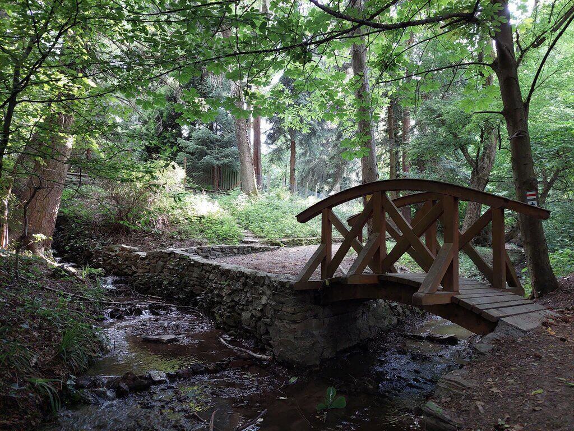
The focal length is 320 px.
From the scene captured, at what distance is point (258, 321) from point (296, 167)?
19255 millimetres

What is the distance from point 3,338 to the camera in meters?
3.45

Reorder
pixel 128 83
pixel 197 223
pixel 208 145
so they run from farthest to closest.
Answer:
pixel 208 145, pixel 197 223, pixel 128 83

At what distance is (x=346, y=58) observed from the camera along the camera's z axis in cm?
552

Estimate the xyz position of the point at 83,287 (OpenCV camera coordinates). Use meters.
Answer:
(-3.99, 1.40, 6.35)

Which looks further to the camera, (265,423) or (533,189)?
(533,189)

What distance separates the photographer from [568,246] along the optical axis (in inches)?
352

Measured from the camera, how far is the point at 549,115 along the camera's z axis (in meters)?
8.62

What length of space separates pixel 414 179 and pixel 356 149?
251 cm

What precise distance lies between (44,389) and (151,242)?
670 centimetres

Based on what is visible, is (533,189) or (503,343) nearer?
(503,343)

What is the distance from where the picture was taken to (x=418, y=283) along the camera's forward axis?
12.3 ft

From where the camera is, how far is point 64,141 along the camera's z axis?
4387 mm

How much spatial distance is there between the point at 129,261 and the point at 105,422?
6088mm

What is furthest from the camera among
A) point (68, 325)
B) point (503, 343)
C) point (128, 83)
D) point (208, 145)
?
point (208, 145)

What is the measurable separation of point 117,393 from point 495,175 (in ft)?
43.7

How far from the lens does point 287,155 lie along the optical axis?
3120 cm

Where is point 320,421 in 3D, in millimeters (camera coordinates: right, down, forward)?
(373, 2264, 3559)

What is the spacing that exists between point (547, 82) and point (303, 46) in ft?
26.0

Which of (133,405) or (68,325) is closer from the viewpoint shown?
(133,405)

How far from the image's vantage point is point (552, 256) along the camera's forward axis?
716cm

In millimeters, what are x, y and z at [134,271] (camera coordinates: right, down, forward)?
(-4059, 1497, 8602)

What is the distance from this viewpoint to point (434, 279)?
11.1ft
